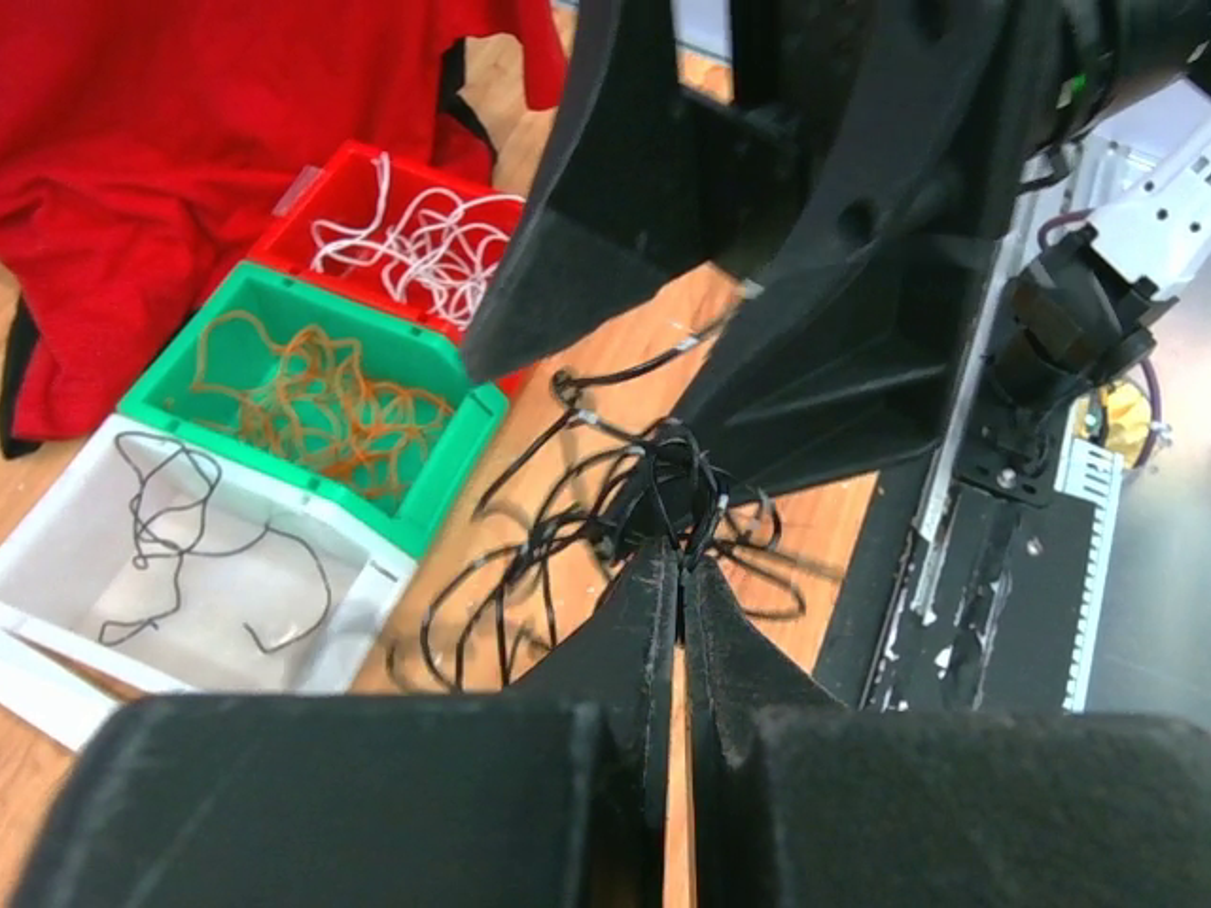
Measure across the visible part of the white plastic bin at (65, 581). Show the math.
Actual size ≈ 18.6 cm
Opposite edges: (33, 509), (367, 652)
Apparent size = √((367 − 33)² + (652 − 509)²) = 363 px
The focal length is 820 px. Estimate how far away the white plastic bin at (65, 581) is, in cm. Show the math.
Distance from the camera = focal length × actual size ÷ apparent size = 820 × 18.6 ÷ 363 = 42.0 cm
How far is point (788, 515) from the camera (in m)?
0.56
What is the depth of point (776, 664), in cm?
9.1
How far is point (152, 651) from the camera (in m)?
0.47
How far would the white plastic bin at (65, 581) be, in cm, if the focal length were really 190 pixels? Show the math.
Distance from the camera = focal length × actual size ÷ apparent size = 190 × 18.6 ÷ 363 = 9.7 cm
